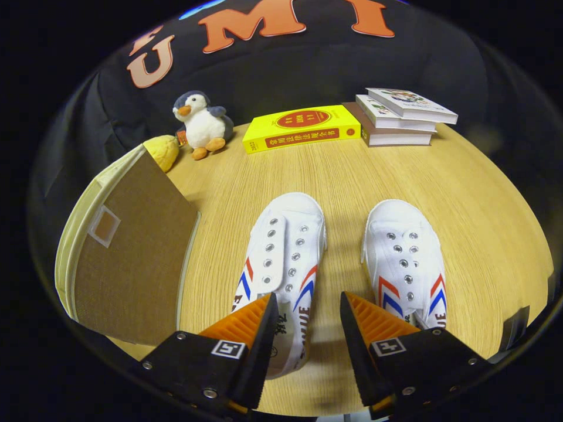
[request] The surface at [170, 228] and the surface at [153, 227]: which of them is farther from the lens? Answer in a sentence.
[reply] The surface at [170, 228], it's more distant.
[request] Of the surface at [224, 170] and the surface at [394, 187], which is a longer way from the camera? Answer in a sentence.
[reply] The surface at [224, 170] sits farther back.
[request] Which one's nearer, the surface at [439, 99] or the surface at [414, 149]? Answer in a sentence.
[reply] I'd say the surface at [414, 149].
[request] depth of the surface at [254, 348]
Answer in cm. Tell me briefly.
[reply] Roughly 7.2 cm from the viewpoint.
[request] Between the surface at [170, 228] and the surface at [439, 99], how far is it? Answer in cm. Tell me briefly.
[reply] About 93.9 cm apart.
